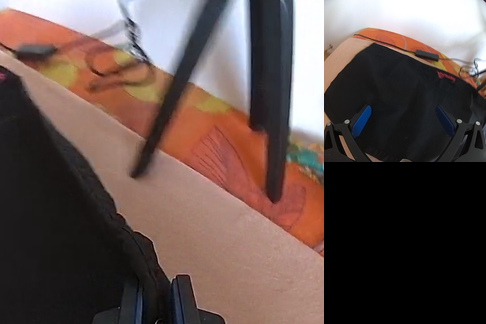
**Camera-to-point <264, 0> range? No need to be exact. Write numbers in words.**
one hundred sixty-one millimetres

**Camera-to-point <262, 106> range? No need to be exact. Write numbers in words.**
two hundred fifty-seven millimetres

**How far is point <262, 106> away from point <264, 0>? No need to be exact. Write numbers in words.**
one hundred seven millimetres

